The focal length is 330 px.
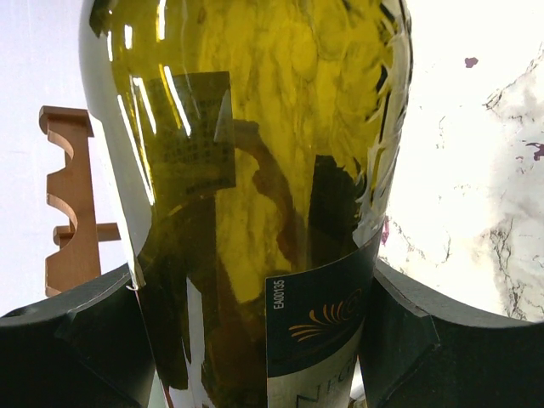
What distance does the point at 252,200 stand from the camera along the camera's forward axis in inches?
2.48

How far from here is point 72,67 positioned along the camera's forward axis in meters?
0.60

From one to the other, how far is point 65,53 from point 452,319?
0.74 metres

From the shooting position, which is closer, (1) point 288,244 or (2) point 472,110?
(1) point 288,244

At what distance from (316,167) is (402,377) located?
0.06 meters

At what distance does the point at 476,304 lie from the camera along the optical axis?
0.23 metres

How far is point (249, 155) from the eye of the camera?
6.1cm

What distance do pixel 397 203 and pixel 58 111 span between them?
1.218ft

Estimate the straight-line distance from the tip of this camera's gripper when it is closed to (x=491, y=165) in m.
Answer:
0.18

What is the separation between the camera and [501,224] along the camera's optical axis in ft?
0.72

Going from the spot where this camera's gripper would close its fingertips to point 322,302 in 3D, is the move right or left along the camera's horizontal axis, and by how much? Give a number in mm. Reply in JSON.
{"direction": "right", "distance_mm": 17}

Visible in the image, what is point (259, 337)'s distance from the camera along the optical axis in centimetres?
7.5

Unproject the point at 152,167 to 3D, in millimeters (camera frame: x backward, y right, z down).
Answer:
(-62, -23, -8)

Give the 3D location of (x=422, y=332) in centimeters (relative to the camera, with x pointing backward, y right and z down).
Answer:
(-7.0, 3.1, 2.7)

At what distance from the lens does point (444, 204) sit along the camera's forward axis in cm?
25.2

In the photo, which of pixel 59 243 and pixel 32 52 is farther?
pixel 32 52

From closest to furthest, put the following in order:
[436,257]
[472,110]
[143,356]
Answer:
[143,356] → [472,110] → [436,257]

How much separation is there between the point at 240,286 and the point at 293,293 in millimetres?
11

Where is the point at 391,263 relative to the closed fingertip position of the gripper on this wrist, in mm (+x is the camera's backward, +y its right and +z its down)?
(-149, 111, 31)

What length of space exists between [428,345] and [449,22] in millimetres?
258

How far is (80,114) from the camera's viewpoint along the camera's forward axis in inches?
14.95

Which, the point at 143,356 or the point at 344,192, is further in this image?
the point at 143,356

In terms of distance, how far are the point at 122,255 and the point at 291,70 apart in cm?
70.1

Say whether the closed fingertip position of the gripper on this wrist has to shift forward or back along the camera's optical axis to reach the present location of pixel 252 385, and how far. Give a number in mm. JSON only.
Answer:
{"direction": "back", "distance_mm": 67}

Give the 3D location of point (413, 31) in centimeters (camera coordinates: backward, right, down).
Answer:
(-26.7, 11.2, -14.3)

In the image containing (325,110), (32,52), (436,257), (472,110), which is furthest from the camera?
(32,52)

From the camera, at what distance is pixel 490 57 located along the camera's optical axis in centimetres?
21.9
